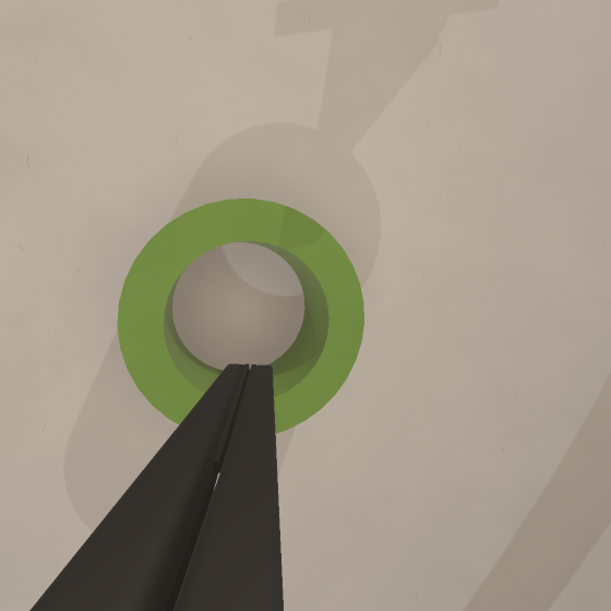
Q: The spot at (234,355) and the spot at (423,538): which is further from the camera? Use a full sentence.
A: Of the pair the spot at (234,355) and the spot at (423,538), the one farther out is the spot at (423,538).
Q: Can you tell if the spot at (510,198) is more than 110 mm away from the camera?
A: Yes
Q: Along the viewing direction, how far away is the spot at (474,235)? A rough figure will do. Use a full sentence.
A: The spot at (474,235) appears at a camera distance of 257 mm.
Q: For this image, is the camera closer to the spot at (488,498) or not, when compared with the spot at (349,359)?
A: No
Q: what depth is the spot at (606,467) at
A rough figure will do. Use a full sentence.
A: As far as I can tell, the spot at (606,467) is 319 mm from the camera.
Q: Distance of the spot at (349,359) relative to the spot at (488,498)? A rough figure will do. Use a full sentence.
A: Going straight from the spot at (488,498) to the spot at (349,359) covers 191 mm.
